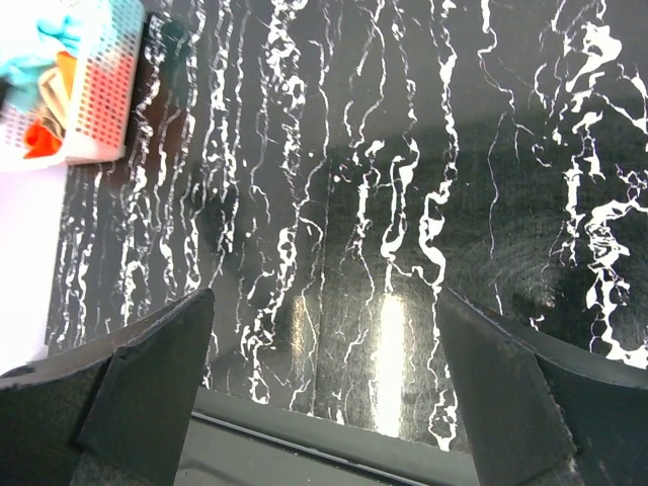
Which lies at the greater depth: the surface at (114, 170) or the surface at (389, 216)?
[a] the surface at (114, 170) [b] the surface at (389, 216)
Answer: a
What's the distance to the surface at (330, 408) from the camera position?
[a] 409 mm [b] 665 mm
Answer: a
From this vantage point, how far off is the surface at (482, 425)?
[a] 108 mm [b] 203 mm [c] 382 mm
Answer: a
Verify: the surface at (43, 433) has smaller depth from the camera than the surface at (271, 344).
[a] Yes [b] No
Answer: a
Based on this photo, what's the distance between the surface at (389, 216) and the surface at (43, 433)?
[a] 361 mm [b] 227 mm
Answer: a
